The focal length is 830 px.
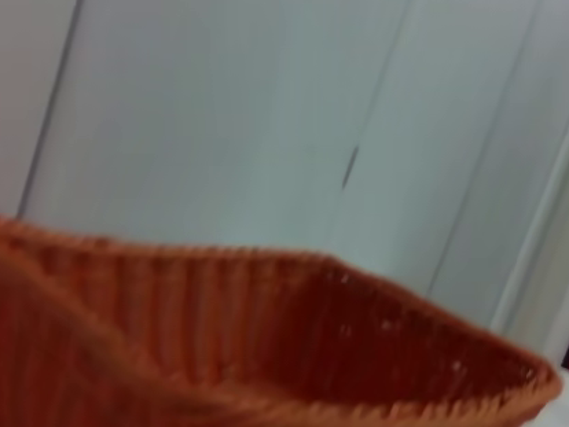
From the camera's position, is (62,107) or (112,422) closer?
(112,422)

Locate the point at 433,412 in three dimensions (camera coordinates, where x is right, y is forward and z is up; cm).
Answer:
(6.1, 35.3, -8.3)

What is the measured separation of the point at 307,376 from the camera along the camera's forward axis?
0.564 meters

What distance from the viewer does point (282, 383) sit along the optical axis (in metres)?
0.567

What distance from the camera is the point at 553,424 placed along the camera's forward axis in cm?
70.6

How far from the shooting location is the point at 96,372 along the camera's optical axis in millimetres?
301

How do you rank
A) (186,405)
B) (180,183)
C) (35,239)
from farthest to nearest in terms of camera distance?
(180,183), (35,239), (186,405)

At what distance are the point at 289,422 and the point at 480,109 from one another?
763 mm

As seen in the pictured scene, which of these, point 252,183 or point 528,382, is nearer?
point 528,382

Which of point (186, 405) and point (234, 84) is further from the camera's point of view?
point (234, 84)

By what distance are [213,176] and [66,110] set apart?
6.21 inches

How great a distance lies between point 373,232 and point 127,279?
1.442 ft

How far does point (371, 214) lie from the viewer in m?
0.851

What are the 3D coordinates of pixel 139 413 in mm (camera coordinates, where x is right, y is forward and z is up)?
(-50, 289, -70)

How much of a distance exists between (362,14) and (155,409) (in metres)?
0.468

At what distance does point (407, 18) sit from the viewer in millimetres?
748

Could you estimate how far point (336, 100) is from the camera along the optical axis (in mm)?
699

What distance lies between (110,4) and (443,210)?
0.629 metres

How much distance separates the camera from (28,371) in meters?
0.341

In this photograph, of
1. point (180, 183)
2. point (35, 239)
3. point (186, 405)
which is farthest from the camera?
point (180, 183)

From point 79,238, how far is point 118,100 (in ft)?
0.325

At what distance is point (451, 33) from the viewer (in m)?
0.845

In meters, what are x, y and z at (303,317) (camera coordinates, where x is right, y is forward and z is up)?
(0.012, 0.568, -0.071)
